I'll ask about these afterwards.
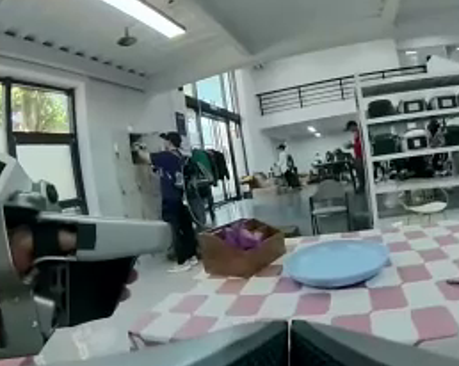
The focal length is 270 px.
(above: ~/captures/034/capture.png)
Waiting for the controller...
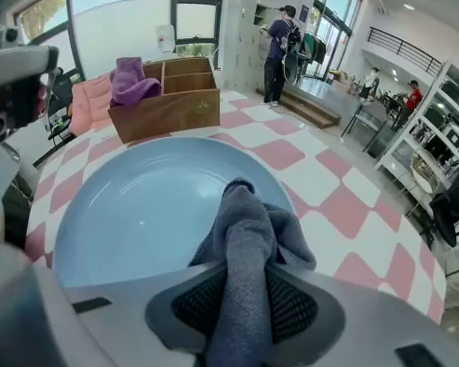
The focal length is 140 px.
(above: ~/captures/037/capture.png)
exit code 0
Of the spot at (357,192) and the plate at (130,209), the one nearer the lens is the plate at (130,209).
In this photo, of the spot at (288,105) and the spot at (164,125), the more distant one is the spot at (288,105).
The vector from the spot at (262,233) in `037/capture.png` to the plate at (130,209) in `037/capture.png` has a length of 0.15 metres.
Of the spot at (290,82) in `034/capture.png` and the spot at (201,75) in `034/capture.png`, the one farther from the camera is the spot at (290,82) in `034/capture.png`.
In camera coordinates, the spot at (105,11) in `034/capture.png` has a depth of 2.51 metres.
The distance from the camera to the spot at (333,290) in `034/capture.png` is 0.49 metres.
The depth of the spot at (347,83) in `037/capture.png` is 3.78 metres.
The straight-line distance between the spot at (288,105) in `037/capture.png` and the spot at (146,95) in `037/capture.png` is 2.82 metres.
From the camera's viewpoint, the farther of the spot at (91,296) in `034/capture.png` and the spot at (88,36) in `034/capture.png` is the spot at (88,36) in `034/capture.png`.
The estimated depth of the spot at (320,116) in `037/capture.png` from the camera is 2.06 metres.
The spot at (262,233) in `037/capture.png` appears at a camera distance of 0.10 metres.
